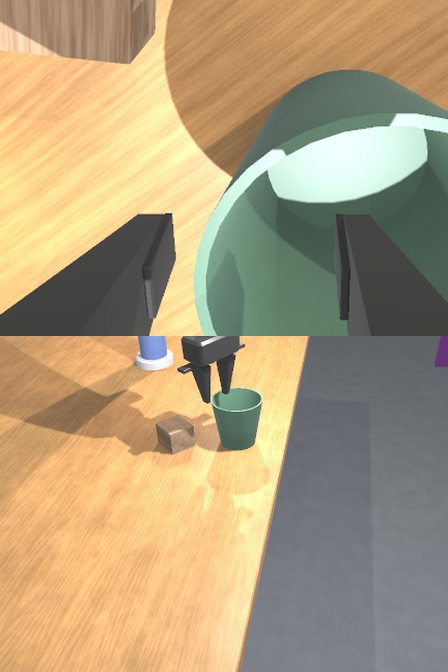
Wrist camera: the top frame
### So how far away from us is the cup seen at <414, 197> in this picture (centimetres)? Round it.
23cm

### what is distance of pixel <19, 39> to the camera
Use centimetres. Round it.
18cm

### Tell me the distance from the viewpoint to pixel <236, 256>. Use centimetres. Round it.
19cm

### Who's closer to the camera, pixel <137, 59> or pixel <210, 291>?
pixel <210, 291>

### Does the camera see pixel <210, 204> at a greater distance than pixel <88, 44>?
yep

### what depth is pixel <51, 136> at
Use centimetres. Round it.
24cm

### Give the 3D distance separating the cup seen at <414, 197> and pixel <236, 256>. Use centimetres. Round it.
8cm

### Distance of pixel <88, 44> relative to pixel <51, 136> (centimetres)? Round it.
7cm

